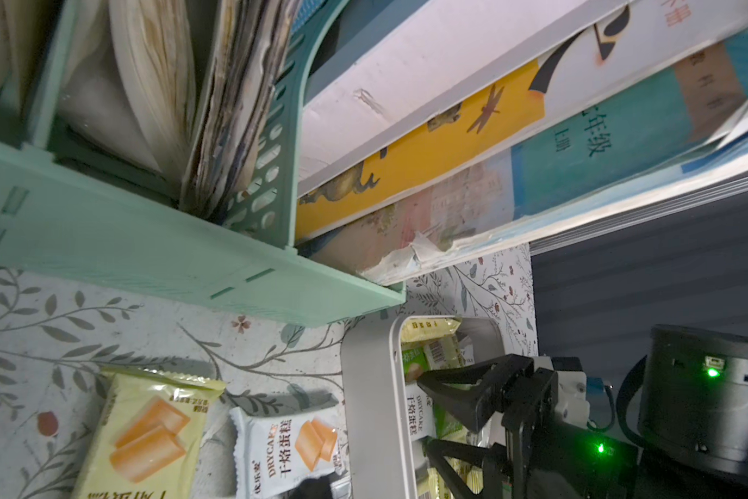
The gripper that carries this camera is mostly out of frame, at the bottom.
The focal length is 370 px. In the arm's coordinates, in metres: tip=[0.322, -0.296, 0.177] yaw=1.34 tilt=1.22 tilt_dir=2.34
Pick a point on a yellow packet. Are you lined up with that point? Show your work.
Yellow packet: pixel (132, 468)
Where the gripper would land if it went straight down: (166, 485)
Gap right in the picture ≈ -0.016 m
Gap up in the picture ≈ 0.007 m
Picture right, in the arm's axes = (cos(yaw), sin(yaw)) = (cos(1.34), sin(1.34)) = (0.229, 0.973)
Picture up, in the arm's axes = (-sin(yaw), cos(yaw)) = (-0.973, 0.229)
Move = gap right · picture right + gap up · picture up = -0.016 · (0.229, 0.973) + 0.007 · (-0.973, 0.229) = (-0.010, -0.014) m
Goal = tip + move = (0.322, -0.296) + (-0.010, -0.014) = (0.312, -0.310) m
Distance to move = √((-0.010)² + (-0.014)²) = 0.017 m
Lined up (within 0.02 m)? 0.017 < 0.02, so yes
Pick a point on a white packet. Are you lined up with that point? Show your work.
White packet: pixel (290, 451)
Where the gripper would land if it went straight down: (166, 485)
Gap right in the picture ≈ 0.062 m
Gap up in the picture ≈ 0.016 m
Picture right, in the arm's axes = (cos(yaw), sin(yaw)) = (cos(1.34), sin(1.34)) = (0.229, 0.973)
Picture up, in the arm's axes = (-sin(yaw), cos(yaw)) = (-0.973, 0.229)
Move = gap right · picture right + gap up · picture up = 0.062 · (0.229, 0.973) + 0.016 · (-0.973, 0.229) = (-0.001, 0.064) m
Goal = tip + move = (0.322, -0.296) + (-0.001, 0.064) = (0.321, -0.232) m
Distance to move = √((-0.001)² + 0.064²) = 0.064 m
Lined up (within 0.02 m)? 0.064 ≥ 0.02, so no
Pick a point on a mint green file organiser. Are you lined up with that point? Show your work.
Mint green file organiser: pixel (132, 242)
Where the gripper would land if it went straight down: (166, 485)
Gap right in the picture ≈ -0.054 m
Gap up in the picture ≈ 0.078 m
Picture right, in the arm's axes = (cos(yaw), sin(yaw)) = (cos(1.34), sin(1.34)) = (0.229, 0.973)
Picture up, in the arm's axes = (-sin(yaw), cos(yaw)) = (-0.973, 0.229)
Move = gap right · picture right + gap up · picture up = -0.054 · (0.229, 0.973) + 0.078 · (-0.973, 0.229) = (-0.088, -0.035) m
Goal = tip + move = (0.322, -0.296) + (-0.088, -0.035) = (0.234, -0.331) m
Distance to move = √((-0.088)² + (-0.035)²) = 0.095 m
Lined up (within 0.02 m)? 0.095 ≥ 0.02, so no
